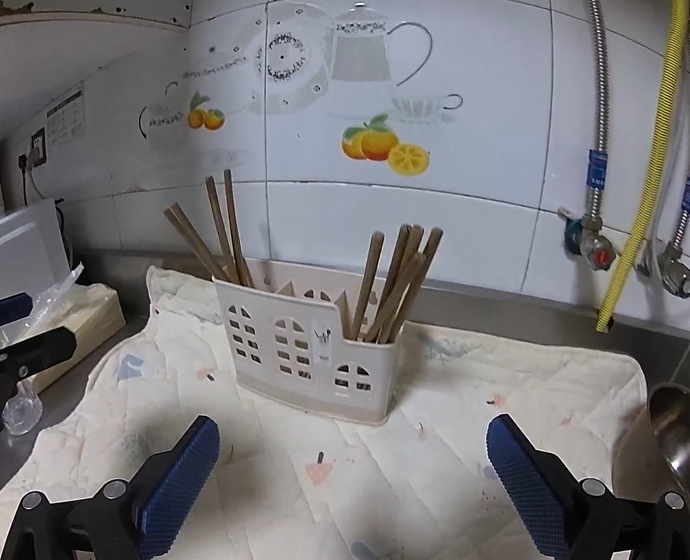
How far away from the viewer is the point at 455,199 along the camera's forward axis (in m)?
0.360

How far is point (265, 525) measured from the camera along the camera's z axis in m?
0.223

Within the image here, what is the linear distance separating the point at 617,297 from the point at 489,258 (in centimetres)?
18.0

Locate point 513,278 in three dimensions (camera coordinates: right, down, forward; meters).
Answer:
(0.203, -0.007, 0.374)

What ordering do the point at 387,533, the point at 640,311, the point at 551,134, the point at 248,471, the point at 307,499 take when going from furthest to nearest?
1. the point at 640,311
2. the point at 551,134
3. the point at 248,471
4. the point at 307,499
5. the point at 387,533

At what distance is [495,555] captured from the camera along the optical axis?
18.7 cm

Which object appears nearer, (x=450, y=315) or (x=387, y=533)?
(x=387, y=533)

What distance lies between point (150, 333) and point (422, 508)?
447 millimetres

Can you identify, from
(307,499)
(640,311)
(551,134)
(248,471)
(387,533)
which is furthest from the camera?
(640,311)

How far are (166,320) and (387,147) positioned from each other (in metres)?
0.401

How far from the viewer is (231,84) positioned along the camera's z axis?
14.52 inches

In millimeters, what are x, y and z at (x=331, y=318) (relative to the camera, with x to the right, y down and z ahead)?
(-12, 33, 288)

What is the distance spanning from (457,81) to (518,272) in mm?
232

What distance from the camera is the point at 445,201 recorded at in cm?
36.5

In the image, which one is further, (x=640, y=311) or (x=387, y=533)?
(x=640, y=311)

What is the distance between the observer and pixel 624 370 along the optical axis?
12.70 inches

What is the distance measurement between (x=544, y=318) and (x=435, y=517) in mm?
261

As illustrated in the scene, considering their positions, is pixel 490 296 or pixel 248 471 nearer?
pixel 248 471

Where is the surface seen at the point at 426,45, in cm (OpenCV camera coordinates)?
(8.5, -26.0, 29.7)

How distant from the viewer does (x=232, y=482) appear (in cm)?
26.1

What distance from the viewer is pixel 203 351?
17.09 inches

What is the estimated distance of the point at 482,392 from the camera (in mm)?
368

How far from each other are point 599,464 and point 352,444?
284 mm
